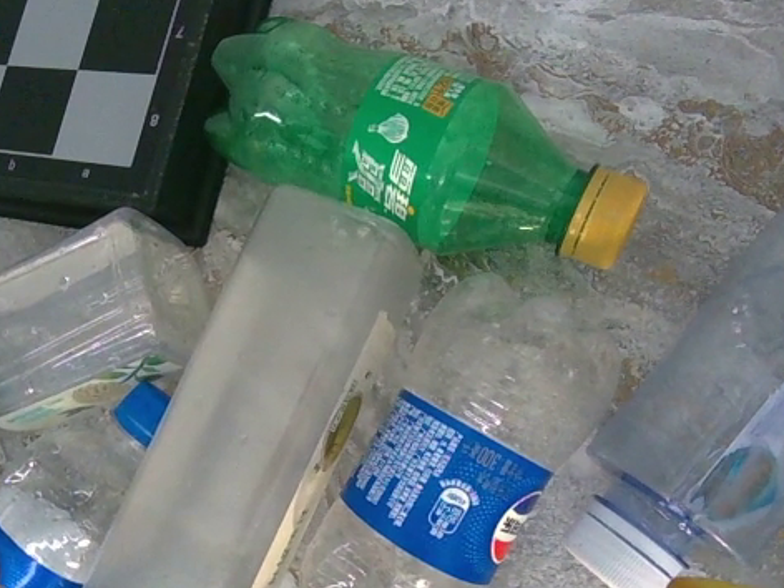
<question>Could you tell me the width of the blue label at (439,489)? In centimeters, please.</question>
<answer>5.1cm</answer>
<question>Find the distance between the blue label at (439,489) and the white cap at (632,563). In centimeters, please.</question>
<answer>5.9cm</answer>
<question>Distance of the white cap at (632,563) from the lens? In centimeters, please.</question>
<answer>18.6cm</answer>
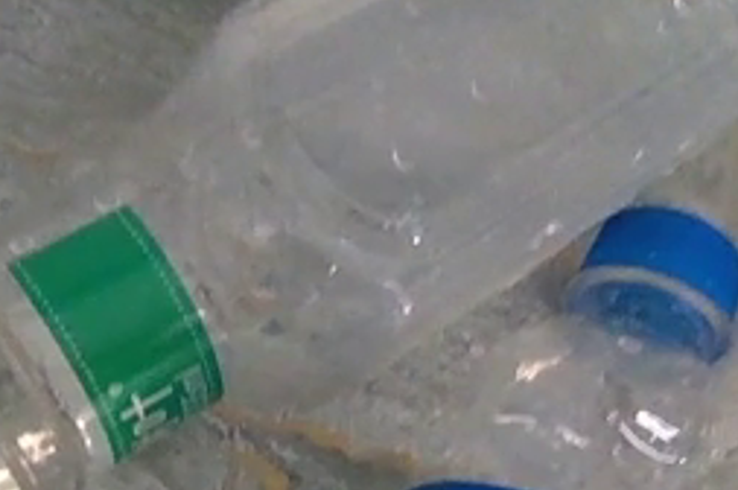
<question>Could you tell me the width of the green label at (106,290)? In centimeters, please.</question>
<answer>1.8cm</answer>
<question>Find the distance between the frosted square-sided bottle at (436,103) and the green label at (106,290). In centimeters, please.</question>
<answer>5.5cm</answer>
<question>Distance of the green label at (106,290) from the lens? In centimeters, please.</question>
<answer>15.4cm</answer>
